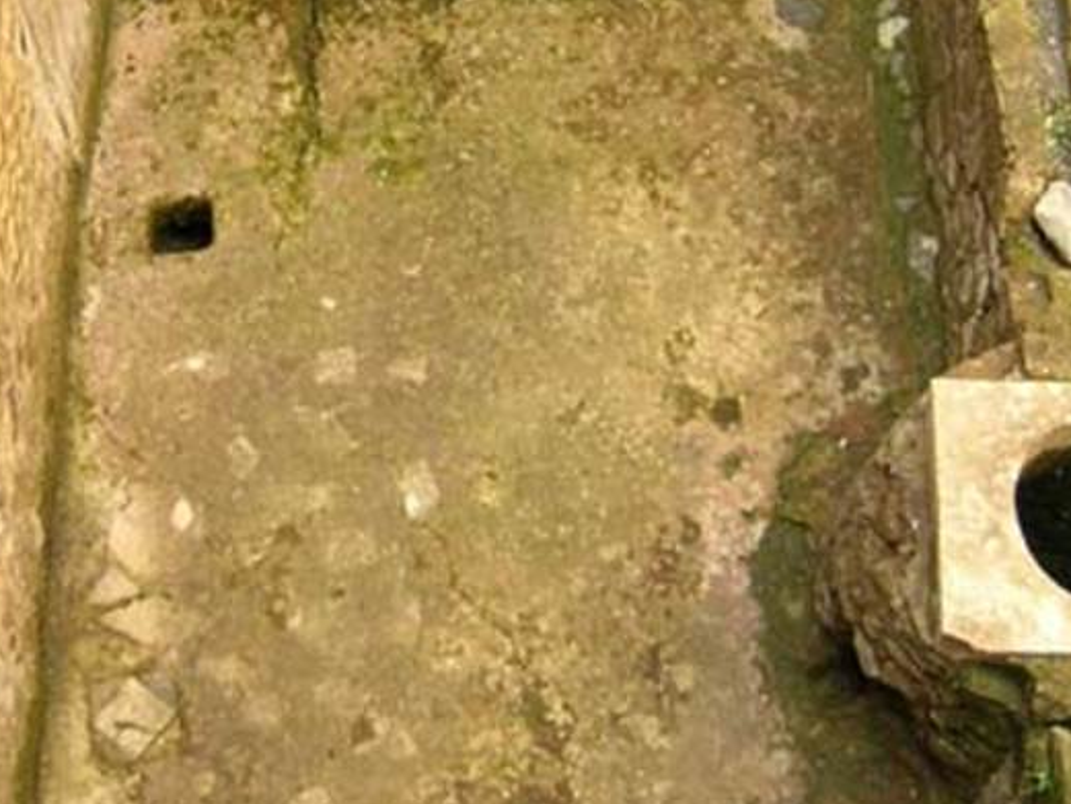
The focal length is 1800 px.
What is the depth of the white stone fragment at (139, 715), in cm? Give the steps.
Edges: (159, 690), (102, 750)
Actual size ≈ 17.7 cm
Size in pixels = sqrt((159 - 102)^2 + (750 - 690)^2) = 83 px
Depth = focal length * actual size / size in pixels = 1800 * 17.7 / 83 = 383.9 cm
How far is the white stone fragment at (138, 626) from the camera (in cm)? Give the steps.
Edges: (101, 623), (174, 623)
Actual size ≈ 16.1 cm
Size in pixels = 174 - 101 = 73 px
Depth = focal length * actual size / size in pixels = 1800 * 16.1 / 73 = 397.0 cm
